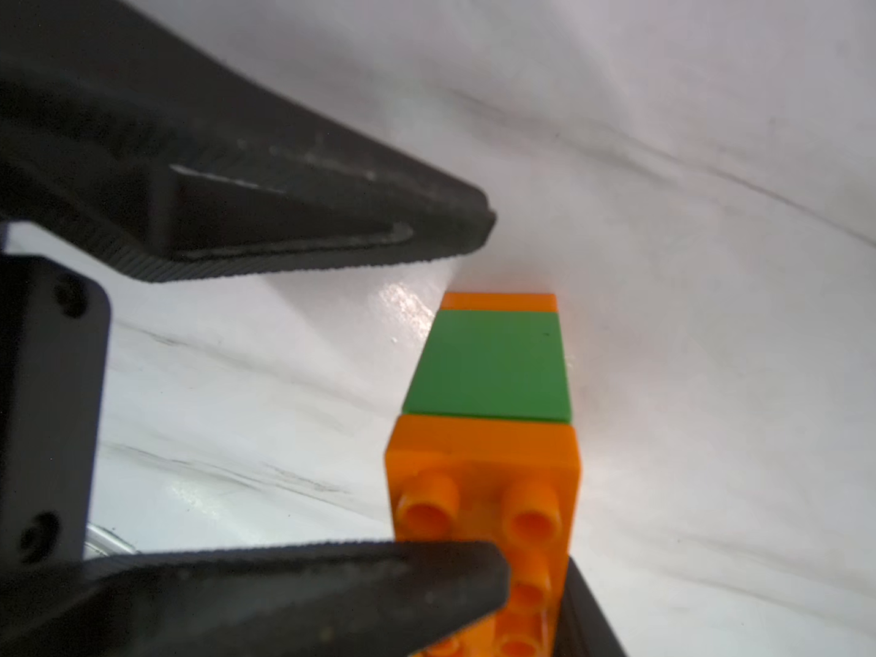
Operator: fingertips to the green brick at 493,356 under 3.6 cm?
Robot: no
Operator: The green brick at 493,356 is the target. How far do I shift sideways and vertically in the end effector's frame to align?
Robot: 0.3 cm to the right and 4.8 cm up
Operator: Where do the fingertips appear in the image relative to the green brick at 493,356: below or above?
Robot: below
